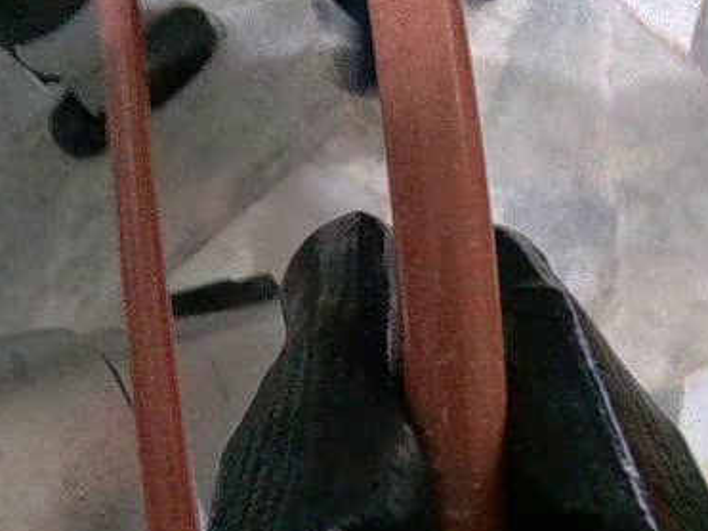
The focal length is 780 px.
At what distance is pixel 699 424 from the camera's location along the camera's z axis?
747mm

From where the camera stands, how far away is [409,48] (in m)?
0.063

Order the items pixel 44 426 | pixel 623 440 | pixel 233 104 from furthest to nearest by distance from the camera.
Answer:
pixel 233 104 → pixel 44 426 → pixel 623 440

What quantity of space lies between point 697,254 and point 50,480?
0.697 meters

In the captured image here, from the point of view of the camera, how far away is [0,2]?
428 mm

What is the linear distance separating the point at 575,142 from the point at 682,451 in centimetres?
72.1

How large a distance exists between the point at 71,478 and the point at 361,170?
579mm

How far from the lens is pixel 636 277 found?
745mm

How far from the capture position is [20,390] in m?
0.185

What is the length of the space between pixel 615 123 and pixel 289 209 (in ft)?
1.073

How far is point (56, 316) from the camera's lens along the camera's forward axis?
29.24 inches

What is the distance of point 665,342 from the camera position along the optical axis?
2.446ft

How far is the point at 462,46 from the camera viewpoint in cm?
6.4

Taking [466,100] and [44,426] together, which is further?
[44,426]

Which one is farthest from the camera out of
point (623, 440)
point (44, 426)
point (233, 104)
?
point (233, 104)

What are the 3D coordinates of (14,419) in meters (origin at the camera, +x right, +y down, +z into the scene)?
(-0.077, 0.035, 0.178)

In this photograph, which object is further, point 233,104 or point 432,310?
point 233,104

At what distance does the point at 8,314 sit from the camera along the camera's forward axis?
743mm

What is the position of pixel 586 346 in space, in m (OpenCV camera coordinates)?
(0.020, 0.007, 0.066)

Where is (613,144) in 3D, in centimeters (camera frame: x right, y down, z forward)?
(25.2, -11.7, 74.5)

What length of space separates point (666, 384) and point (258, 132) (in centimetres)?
45.9

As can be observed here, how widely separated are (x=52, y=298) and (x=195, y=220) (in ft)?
0.510

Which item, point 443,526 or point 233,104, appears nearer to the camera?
point 443,526
